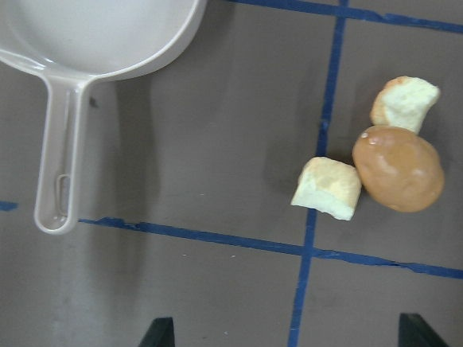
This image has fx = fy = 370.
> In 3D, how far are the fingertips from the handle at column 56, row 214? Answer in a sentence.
Right now, the handle at column 56, row 214 is 25.6 cm from the gripper tips.
